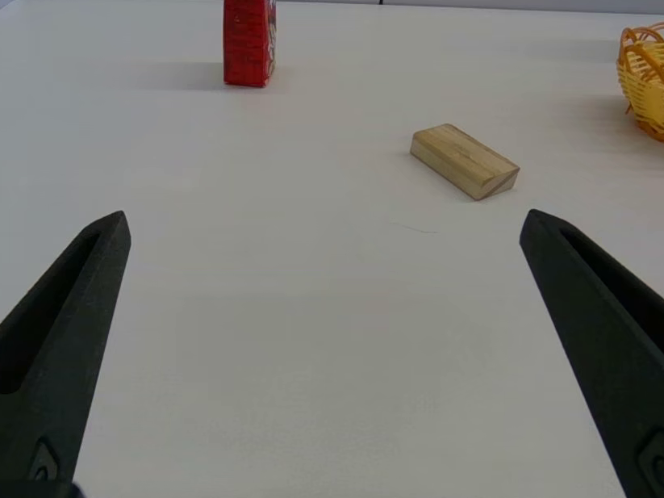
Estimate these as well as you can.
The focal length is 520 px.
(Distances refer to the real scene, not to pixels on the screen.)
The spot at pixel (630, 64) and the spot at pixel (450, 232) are 206 millimeters apart.
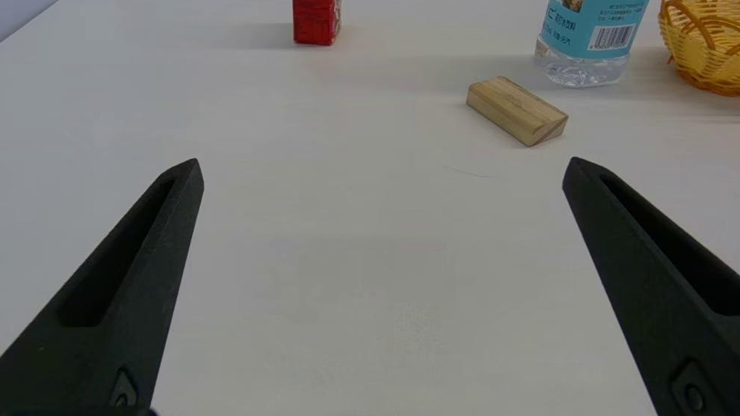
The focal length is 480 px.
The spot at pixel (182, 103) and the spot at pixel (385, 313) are 220 millimeters apart.
